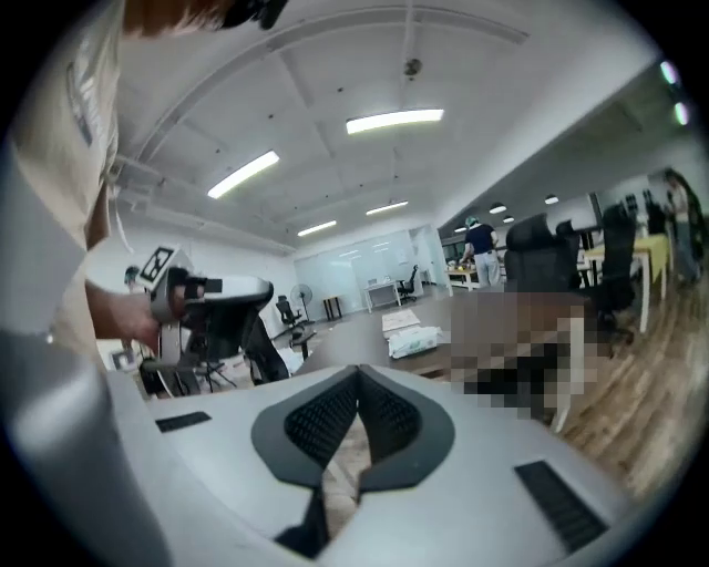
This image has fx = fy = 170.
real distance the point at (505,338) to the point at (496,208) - 5.45 m
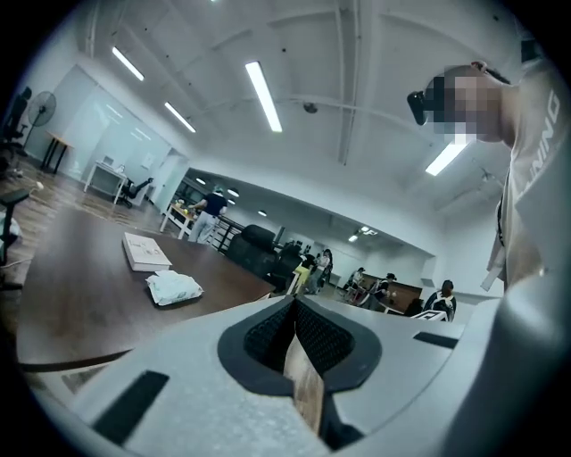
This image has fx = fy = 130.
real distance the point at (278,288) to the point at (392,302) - 3.51 m
